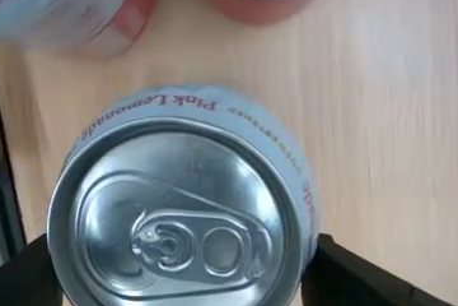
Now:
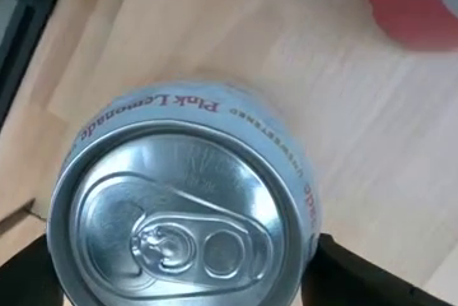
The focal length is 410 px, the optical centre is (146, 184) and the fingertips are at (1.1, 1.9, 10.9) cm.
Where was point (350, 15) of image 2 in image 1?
[217, 29]
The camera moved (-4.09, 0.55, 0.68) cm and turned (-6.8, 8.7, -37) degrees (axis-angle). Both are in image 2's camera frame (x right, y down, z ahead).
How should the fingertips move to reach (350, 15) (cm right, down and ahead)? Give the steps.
In image 1: (217, 29)
Lens distortion: small
Corrected for the turn = (217, 29) rotated by (6.8, -8.7, 37) degrees = (255, 37)
Disparity in x = 255 - 350 = -95 px
Pixels from centre = 255 - 146 = 109 px
Depth = (focal length * move right - pixels from centre * move ahead) / disparity = (410 * (-4.09) - 109 * 0.68) / (-95) = (-1676.9 - 74.12) / (-95) = -1751.02 / (-95) = 18.4 cm
Right of the camera ≈ 9.3 cm
Down from the camera ≈ -7.7 cm
Offset = (right, down, depth) - fingertips = (9.3, -7.7, 18.4) - (1.1, 1.9, 10.9) = (8.2, -9.6, 7.5) cm
Would the fingertips close on that exact spot? no
